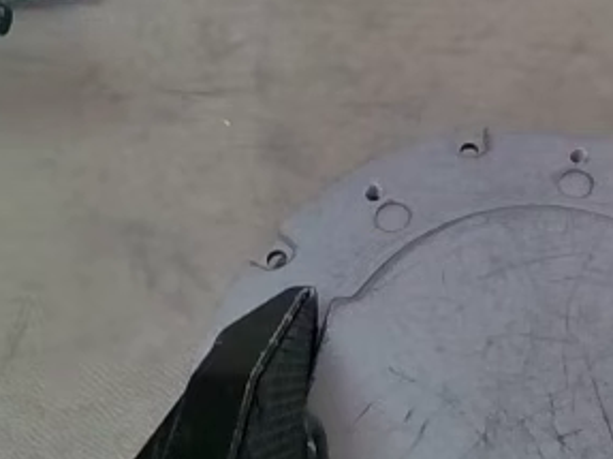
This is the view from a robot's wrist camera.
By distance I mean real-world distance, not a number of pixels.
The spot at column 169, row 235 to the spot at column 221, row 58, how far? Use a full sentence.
From the spot at column 169, row 235 to the spot at column 221, row 58 it is 3.9 cm.

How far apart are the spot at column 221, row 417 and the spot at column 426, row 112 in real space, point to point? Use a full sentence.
The segment joining the spot at column 221, row 417 and the spot at column 426, row 112 has a length of 8.2 cm.

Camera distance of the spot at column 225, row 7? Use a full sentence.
The depth of the spot at column 225, row 7 is 16.9 cm.

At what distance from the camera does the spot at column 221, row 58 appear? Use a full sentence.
The distance from the camera to the spot at column 221, row 58 is 16.2 cm.

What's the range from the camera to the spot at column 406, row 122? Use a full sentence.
The z-distance from the camera to the spot at column 406, row 122 is 14.7 cm.

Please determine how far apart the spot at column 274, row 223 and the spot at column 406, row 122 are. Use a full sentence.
The spot at column 274, row 223 and the spot at column 406, row 122 are 2.9 cm apart.

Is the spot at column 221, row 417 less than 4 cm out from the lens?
Nope

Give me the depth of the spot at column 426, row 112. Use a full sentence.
Seen from the camera, the spot at column 426, row 112 lies at a depth of 14.7 cm.

